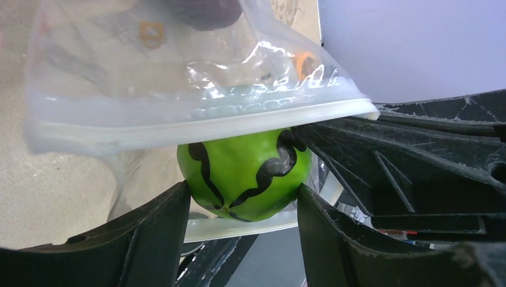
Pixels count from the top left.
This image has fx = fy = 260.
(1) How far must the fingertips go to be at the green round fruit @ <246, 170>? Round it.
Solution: 4 centimeters
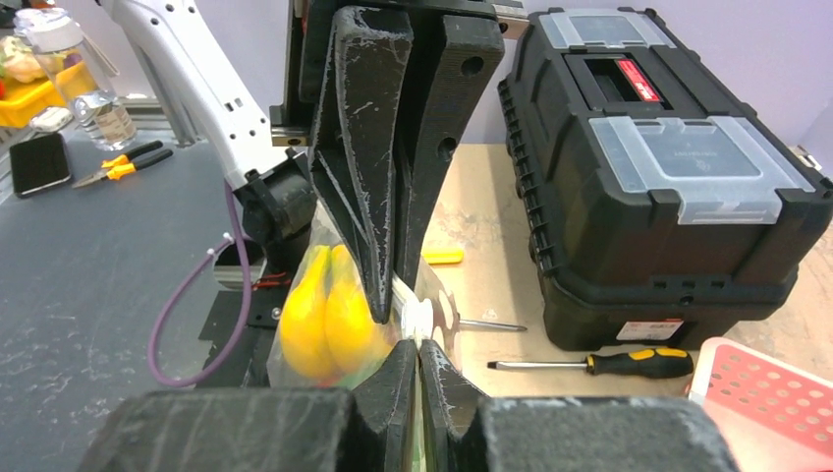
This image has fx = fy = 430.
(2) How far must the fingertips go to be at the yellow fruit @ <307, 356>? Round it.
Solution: 17 centimeters
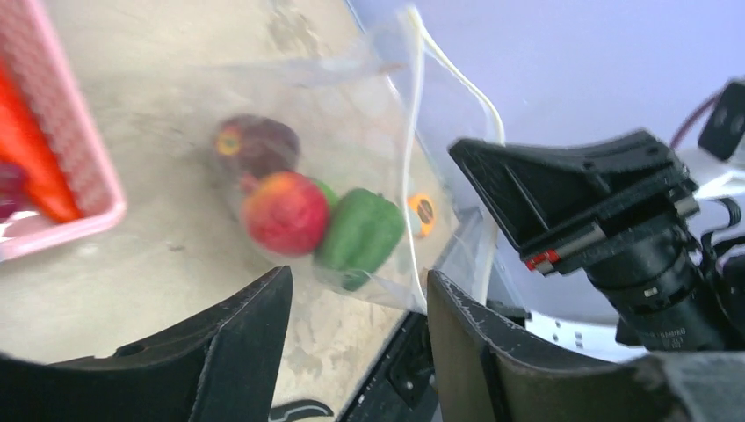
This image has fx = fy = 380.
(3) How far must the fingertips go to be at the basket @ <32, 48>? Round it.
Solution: 27 centimeters
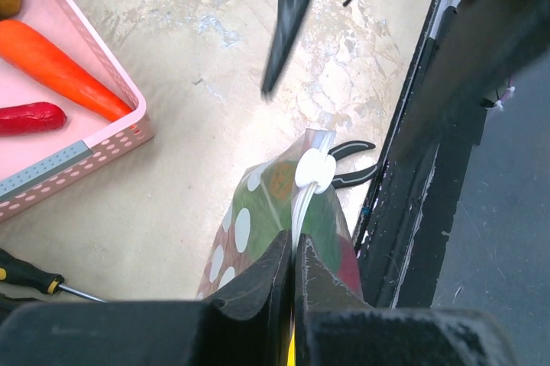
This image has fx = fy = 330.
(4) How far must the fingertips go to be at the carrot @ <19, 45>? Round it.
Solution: 39 centimeters
